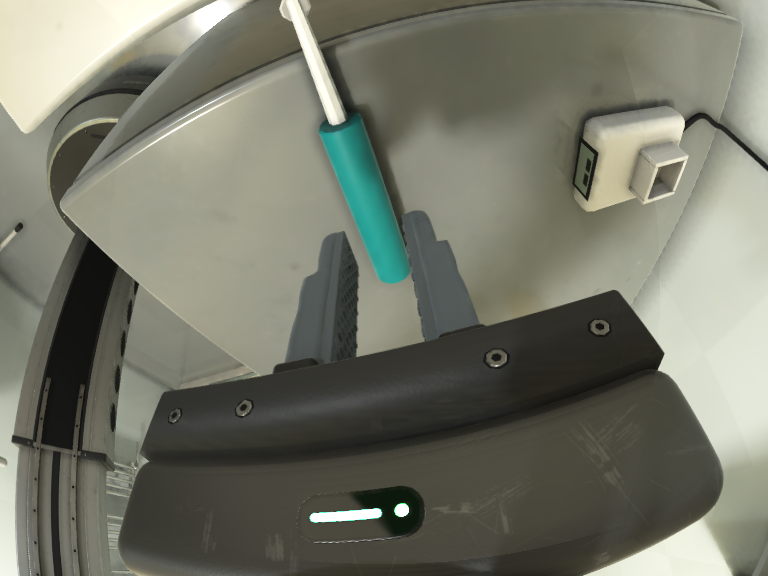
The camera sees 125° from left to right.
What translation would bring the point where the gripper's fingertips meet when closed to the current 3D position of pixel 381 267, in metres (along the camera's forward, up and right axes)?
(0.097, -0.006, 0.000)

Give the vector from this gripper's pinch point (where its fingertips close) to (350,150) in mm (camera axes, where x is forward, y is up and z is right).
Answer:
(19, 50, -15)

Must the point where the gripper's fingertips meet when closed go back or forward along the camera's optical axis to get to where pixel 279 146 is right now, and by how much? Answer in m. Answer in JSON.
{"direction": "forward", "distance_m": 0.031}

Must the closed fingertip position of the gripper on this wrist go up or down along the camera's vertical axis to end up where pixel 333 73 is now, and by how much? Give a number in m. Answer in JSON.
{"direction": "up", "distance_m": 0.090}

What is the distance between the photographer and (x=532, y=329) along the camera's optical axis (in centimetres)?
6.1

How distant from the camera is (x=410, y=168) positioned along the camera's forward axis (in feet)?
0.708

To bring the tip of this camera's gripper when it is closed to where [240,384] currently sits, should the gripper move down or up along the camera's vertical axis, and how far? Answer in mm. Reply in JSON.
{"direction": "down", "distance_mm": 41}

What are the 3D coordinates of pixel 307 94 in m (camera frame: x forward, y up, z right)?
(0.162, 0.101, -0.040)

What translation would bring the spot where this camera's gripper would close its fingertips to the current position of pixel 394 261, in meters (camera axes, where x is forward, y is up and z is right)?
(0.093, -0.002, 0.009)

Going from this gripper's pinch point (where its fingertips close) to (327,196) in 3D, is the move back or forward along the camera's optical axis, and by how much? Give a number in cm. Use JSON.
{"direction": "forward", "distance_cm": 6.8}

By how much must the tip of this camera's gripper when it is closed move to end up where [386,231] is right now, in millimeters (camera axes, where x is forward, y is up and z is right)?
(70, 16, 4)

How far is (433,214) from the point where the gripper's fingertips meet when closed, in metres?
0.114

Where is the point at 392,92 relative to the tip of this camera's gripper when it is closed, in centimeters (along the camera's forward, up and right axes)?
(2.0, 8.6, 0.7)

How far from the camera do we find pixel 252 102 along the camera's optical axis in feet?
0.515

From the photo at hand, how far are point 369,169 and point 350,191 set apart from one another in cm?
1.8

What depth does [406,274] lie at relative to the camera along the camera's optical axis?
0.261m

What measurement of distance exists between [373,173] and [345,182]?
1.6cm

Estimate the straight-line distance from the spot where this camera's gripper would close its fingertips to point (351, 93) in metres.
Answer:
0.086

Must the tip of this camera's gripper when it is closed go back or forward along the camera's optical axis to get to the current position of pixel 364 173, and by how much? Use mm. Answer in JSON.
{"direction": "forward", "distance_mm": 33}

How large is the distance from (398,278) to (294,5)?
0.191 metres
